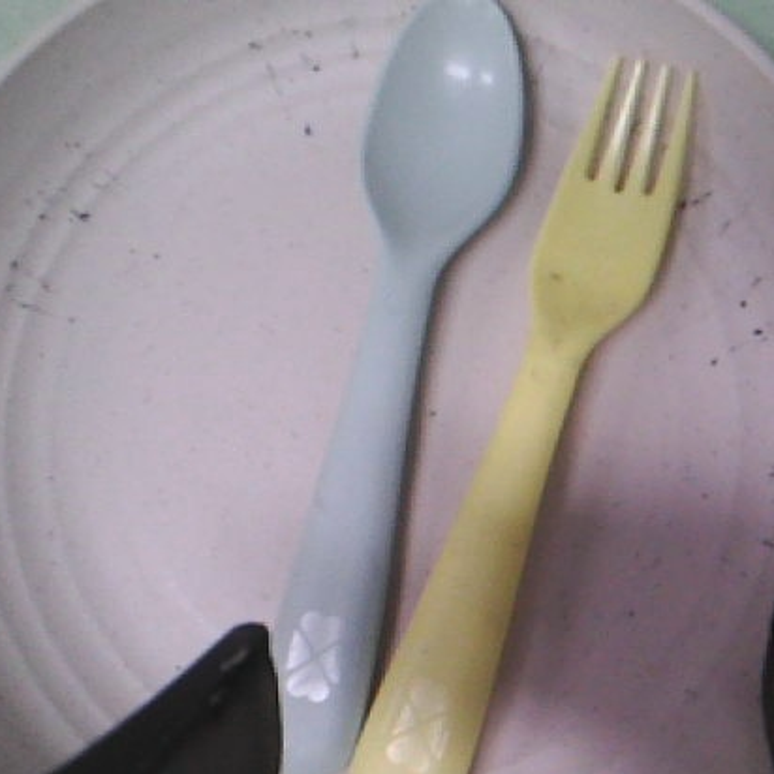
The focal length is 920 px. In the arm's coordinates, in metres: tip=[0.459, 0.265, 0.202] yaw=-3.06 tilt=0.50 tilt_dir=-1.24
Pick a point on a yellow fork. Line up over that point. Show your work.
Yellow fork: pixel (600, 248)
Spot straight below the gripper: (580, 630)
Error right in the picture: about 0.006 m
Error up in the picture: about 0.077 m
Picture right, in the arm's axes = (cos(yaw), sin(yaw)) = (cos(-3.06), sin(-3.06)) = (-0.997, -0.082)
Picture up, in the arm's axes = (-sin(yaw), cos(yaw)) = (0.082, -0.997)
Move = error right * picture right + error up * picture up = 0.006 * (-0.997, -0.082) + 0.077 * (0.082, -0.997) = (0.000, -0.077) m
Goal = tip + move = (0.459, 0.265) + (0.000, -0.077) = (0.459, 0.188) m
Length of the move = sqrt(0.000^2 + (-0.077)^2) = 0.077 m
Lined up before the move (within 0.02 m)? 0.077 >= 0.02, so no
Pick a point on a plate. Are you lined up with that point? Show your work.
Plate: pixel (149, 245)
Spot straight below the gripper: (580, 630)
Error right in the picture: about -0.089 m
Error up in the picture: about 0.082 m
Picture right, in the arm's axes = (cos(yaw), sin(yaw)) = (cos(-3.06), sin(-3.06)) = (-0.997, -0.082)
Picture up, in the arm's axes = (-sin(yaw), cos(yaw)) = (0.082, -0.997)
Move = error right * picture right + error up * picture up = -0.089 * (-0.997, -0.082) + 0.082 * (0.082, -0.997) = (0.095, -0.074) m
Goal = tip + move = (0.459, 0.265) + (0.095, -0.074) = (0.554, 0.191) m
Length of the move = sqrt(0.095^2 + (-0.074)^2) = 0.120 m
Lined up (within 0.02 m)? 0.120 >= 0.02, so no
